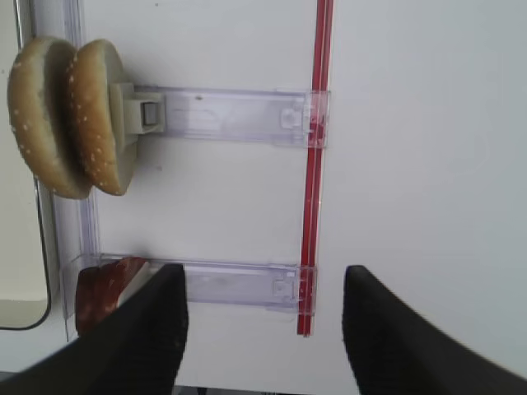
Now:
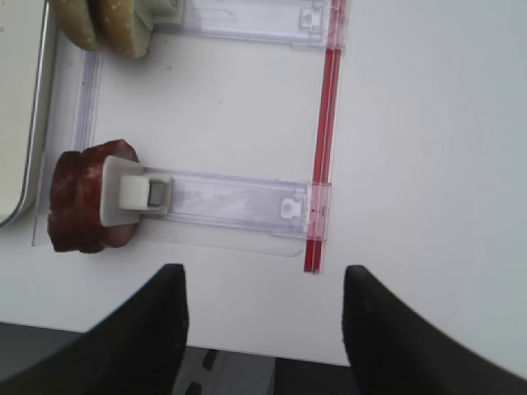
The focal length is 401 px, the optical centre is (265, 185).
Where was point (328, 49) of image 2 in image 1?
[310, 148]
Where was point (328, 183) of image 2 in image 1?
[315, 266]
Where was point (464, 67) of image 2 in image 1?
[442, 160]
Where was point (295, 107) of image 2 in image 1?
[281, 201]
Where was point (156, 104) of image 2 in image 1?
[151, 203]
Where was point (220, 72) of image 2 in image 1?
[208, 171]
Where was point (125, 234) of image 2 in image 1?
hidden
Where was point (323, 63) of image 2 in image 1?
[305, 160]
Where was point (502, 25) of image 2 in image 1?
[484, 117]
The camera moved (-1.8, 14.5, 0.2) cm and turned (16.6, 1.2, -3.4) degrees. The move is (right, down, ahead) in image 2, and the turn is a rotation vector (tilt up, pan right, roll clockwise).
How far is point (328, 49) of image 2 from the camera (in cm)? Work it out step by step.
Match in image 1: (310, 148)
Lens distortion: small
Without the rotation = (310, 148) rotated by (-16.6, -1.2, 3.4) degrees = (301, 268)
Shift in y = 268 - 49 = 219 px
Pixels from centre = 268 - 185 = 83 px
Depth = (focal length * move down - pixels from centre * move ahead) / shift = (401 * 14.5 - 83 * 0.2) / 219 = (5814.5 - 16.6) / 219 = 5797.9 / 219 = 26.5 cm
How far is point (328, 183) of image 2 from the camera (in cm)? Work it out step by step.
Match in image 1: (315, 266)
Lens distortion: small
Without the rotation = (315, 266) rotated by (-16.6, -1.2, 3.4) degrees = (302, 401)
Shift in y = 401 - 183 = 218 px
Pixels from centre = 401 - 185 = 216 px
Depth = (focal length * move down - pixels from centre * move ahead) / shift = (401 * 14.5 - 216 * 0.2) / 218 = (5814.5 - 43.2) / 218 = 5771.3 / 218 = 26.5 cm
